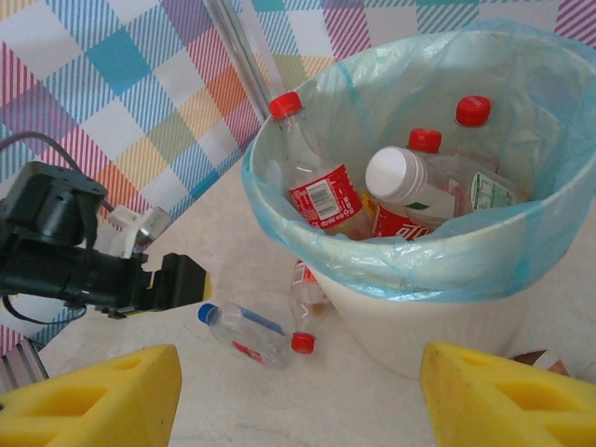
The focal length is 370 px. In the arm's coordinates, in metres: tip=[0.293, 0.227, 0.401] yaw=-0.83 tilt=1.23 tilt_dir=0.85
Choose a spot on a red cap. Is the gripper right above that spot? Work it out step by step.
Red cap: at (472, 111)
Where the gripper would land: below the image
Error right in the image ≈ 0.136 m
Error up in the image ≈ 0.279 m
Image right, in the arm's axes = (cos(yaw), sin(yaw)) = (cos(-0.83), sin(-0.83)) = (0.675, -0.738)
Image up, in the arm's axes = (-sin(yaw), cos(yaw)) = (0.738, 0.675)
Move = error right × image right + error up × image up = 0.136 × (0.675, -0.738) + 0.279 × (0.738, 0.675) = (0.298, 0.088) m
New position = tip + move = (0.293, 0.227) + (0.298, 0.088) = (0.591, 0.315) m
Length of the move = √(0.298² + 0.088²) = 0.311 m
Lined up (within 0.02 m)? 0.311 ≥ 0.02, so no
